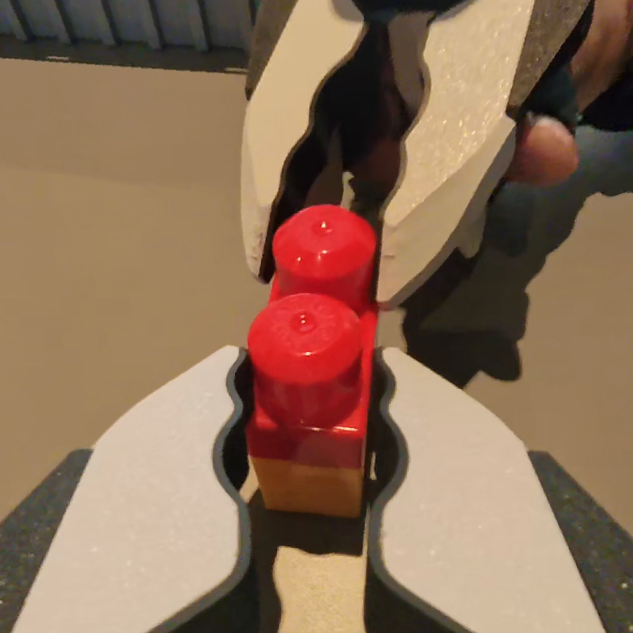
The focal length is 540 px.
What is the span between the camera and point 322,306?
12.6cm

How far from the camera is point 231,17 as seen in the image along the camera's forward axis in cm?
36.9

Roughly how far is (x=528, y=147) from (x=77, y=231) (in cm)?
20.4

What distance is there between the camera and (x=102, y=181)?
0.295 meters

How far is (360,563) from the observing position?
158 mm

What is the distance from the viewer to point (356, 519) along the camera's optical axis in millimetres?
168

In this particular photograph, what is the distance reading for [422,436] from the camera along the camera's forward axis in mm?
93

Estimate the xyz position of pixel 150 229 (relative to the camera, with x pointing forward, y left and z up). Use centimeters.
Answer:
(26.8, 7.9, 3.8)

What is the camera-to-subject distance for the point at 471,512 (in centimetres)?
7.7

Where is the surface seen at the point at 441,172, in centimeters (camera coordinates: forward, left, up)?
(14.5, -3.2, 3.4)

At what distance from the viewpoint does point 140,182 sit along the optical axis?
0.294m

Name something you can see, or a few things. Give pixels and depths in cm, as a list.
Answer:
- orange block (307, 487): 14.9 cm
- red block (307, 372): 11.7 cm
